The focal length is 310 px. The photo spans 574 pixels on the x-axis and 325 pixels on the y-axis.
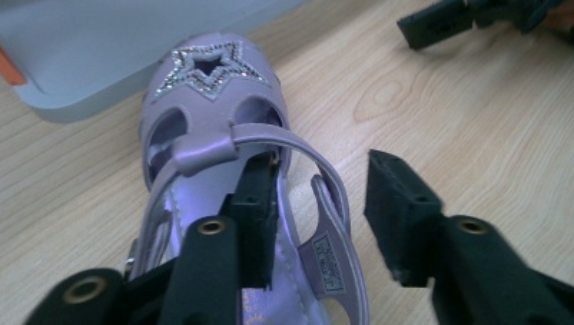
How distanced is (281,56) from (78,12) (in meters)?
0.137

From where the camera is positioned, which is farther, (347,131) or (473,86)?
(473,86)

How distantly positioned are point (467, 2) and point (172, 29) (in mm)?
181

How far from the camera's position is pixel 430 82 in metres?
0.200

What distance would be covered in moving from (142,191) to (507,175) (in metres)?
0.193

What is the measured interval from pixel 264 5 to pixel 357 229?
165mm

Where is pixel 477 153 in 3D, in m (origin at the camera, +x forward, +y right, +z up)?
(0.174, 0.108, 0.005)

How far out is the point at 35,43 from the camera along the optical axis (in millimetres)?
187

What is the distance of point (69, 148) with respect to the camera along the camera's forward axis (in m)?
0.162

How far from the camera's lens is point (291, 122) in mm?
177

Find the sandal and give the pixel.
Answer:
(224,152)

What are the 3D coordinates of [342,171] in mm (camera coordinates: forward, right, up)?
(164, 29, -5)

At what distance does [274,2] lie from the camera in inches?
8.55

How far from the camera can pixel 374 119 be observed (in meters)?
0.182

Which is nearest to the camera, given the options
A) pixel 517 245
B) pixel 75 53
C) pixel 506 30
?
pixel 517 245

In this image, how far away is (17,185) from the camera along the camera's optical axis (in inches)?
5.93

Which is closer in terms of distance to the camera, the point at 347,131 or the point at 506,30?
the point at 347,131

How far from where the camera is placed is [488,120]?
18.7 centimetres
